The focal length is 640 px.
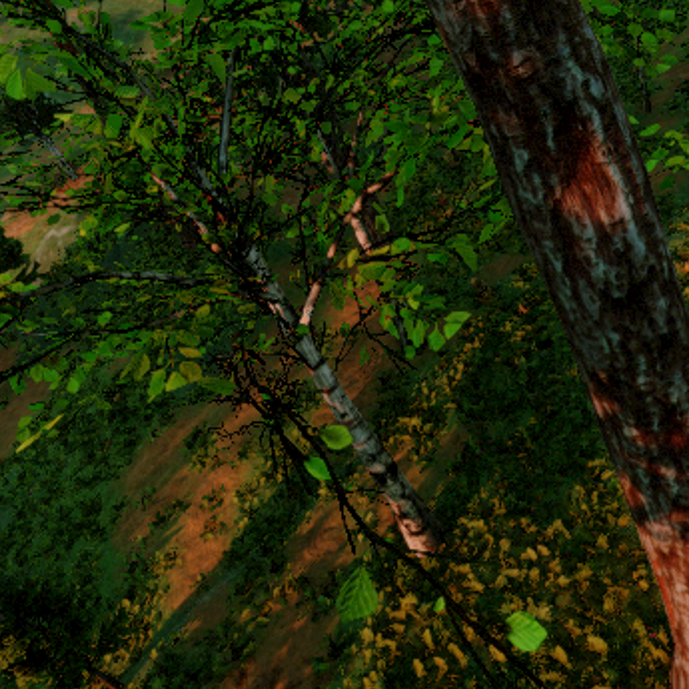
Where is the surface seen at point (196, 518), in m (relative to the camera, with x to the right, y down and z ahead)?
(-3.59, 4.44, 17.69)

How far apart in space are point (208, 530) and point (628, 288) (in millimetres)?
15394

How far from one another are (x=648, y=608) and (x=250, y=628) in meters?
7.57

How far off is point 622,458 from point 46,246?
3870 cm

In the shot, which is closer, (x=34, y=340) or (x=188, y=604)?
(x=188, y=604)

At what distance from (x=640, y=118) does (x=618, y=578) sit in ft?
58.8

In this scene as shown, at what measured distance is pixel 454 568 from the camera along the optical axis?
10863 millimetres

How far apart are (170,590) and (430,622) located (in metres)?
8.13

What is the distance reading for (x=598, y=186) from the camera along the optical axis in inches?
124

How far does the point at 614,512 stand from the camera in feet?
32.3

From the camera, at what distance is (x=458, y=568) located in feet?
35.5

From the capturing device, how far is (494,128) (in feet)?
10.7

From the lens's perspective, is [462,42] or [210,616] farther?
[210,616]

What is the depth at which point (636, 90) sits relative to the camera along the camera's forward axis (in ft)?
74.5

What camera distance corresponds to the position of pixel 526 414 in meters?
12.7

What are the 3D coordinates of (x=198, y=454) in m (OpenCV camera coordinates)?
(-3.95, 3.11, 19.59)

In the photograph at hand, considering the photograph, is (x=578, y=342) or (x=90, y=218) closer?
(x=578, y=342)

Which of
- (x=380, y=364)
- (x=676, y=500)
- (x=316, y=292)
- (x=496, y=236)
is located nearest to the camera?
(x=676, y=500)

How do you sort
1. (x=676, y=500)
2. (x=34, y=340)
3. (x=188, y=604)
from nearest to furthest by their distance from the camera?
(x=676, y=500)
(x=188, y=604)
(x=34, y=340)

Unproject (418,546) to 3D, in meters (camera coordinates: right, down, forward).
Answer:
(1.41, 3.56, 11.48)

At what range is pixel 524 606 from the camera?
9.63 meters

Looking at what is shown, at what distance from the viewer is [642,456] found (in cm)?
436

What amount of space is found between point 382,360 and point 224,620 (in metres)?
7.50
